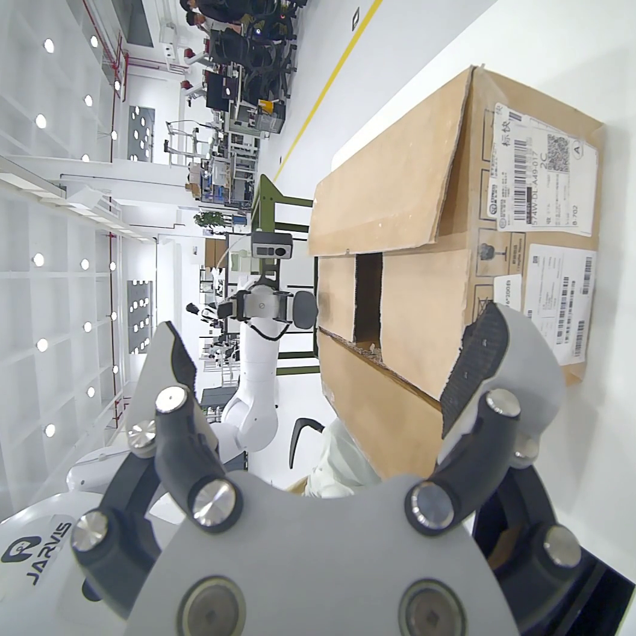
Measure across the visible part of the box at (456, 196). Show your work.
True span ≈ 22.4 cm
Edges: (439, 395), (467, 70)
Span in pixels = √((467 − 439)² + (395 − 70)²) = 326 px
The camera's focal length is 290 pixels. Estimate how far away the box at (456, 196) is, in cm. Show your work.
Distance = focal length × true span ÷ span in pixels = 290 × 22.4 ÷ 326 = 19.9 cm
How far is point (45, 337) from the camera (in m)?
4.760
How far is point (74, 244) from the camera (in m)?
5.486
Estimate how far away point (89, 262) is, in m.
5.963
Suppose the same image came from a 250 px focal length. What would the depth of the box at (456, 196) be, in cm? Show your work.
Distance = focal length × true span ÷ span in pixels = 250 × 22.4 ÷ 326 = 17.2 cm
